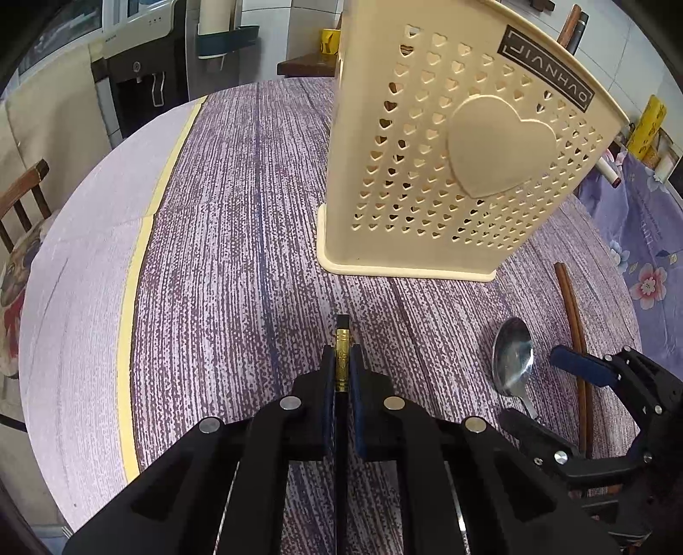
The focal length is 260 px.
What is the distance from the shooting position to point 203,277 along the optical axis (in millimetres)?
142

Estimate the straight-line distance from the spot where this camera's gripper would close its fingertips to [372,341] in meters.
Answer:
0.018

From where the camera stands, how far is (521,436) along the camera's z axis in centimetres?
9.7

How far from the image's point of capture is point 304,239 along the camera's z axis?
0.167 meters

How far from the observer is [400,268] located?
15.9 cm

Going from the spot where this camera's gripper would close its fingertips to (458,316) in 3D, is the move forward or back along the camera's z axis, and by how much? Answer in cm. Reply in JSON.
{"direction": "forward", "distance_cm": 2.3}

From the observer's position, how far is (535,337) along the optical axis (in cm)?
15.4

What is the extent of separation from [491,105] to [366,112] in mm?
46

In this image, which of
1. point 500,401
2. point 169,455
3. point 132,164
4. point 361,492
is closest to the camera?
point 169,455

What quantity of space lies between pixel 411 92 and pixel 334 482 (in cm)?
15.8

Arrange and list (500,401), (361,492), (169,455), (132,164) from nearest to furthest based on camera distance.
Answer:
1. (169,455)
2. (361,492)
3. (500,401)
4. (132,164)

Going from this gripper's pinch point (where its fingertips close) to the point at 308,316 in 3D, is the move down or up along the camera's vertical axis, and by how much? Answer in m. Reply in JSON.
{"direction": "up", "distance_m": 0.019}

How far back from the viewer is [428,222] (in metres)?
0.126

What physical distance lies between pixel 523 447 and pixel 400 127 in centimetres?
15.8

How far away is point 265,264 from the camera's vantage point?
0.153m

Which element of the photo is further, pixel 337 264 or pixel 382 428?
pixel 337 264

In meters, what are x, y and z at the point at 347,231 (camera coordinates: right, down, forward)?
(0.002, -0.028, 0.129)

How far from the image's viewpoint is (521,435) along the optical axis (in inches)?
3.85

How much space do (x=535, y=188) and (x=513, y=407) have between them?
0.128 metres

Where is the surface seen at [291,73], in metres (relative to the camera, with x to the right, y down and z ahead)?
(-0.136, -0.567, 0.517)

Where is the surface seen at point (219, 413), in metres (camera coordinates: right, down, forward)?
(-0.059, 0.061, 0.105)

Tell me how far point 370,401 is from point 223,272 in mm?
113

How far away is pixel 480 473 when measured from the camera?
0.155 feet

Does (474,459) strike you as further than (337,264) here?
No

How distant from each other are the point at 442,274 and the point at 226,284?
5.28 inches

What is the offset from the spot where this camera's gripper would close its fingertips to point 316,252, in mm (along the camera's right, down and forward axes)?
(-16, -56, 31)

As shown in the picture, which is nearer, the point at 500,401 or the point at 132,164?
the point at 500,401
